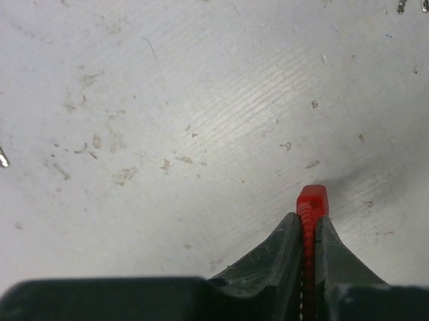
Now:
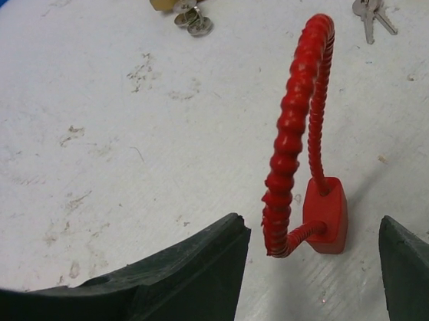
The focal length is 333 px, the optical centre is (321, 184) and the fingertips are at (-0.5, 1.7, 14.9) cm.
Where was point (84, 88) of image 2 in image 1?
out of view
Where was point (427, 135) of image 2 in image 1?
[402, 130]
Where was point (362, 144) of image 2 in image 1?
[351, 118]
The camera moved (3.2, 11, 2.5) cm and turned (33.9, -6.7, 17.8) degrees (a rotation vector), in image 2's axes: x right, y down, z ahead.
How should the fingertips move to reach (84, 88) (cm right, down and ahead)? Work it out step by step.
In image 1: out of view, so can't triangulate
Depth ≈ 26.4 cm
Right of the camera ≈ -19.1 cm
Down from the camera ≈ -7.7 cm
Offset = (right, down, depth) - fingertips = (-19.1, -7.7, 26.4) - (-0.5, 1.7, 14.9) = (-18.6, -9.4, 11.5) cm
Between the fingers? no
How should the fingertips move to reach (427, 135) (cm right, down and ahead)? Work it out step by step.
In image 1: (402, 130)
Lens distortion: small
With the camera's turn undone = (402, 130) rotated by (-33.9, 6.7, -17.8) degrees = (462, 303)
Parallax in y = 303 - 135 = 168 px
Pixels from centre = 303 - 184 = 119 px
Depth = (focal length * move down - pixels from centre * move ahead) / parallax = (333 * 11 - 119 * 2.5) / 168 = (3663 - 297.5) / 168 = 3365.5 / 168 = 20.0 cm
Right of the camera = (x - centre x) * depth / focal length = (427 - 321) * 20.0 / 333 = 6.4 cm
Down from the camera = (y - centre y) * depth / focal length = (135 - 184) * 20.0 / 333 = -2.9 cm
Offset = (right, down, depth) - fingertips = (6.4, -2.9, 20.0) - (-0.5, 1.7, 14.9) = (6.9, -4.6, 5.1) cm
Between the fingers? no
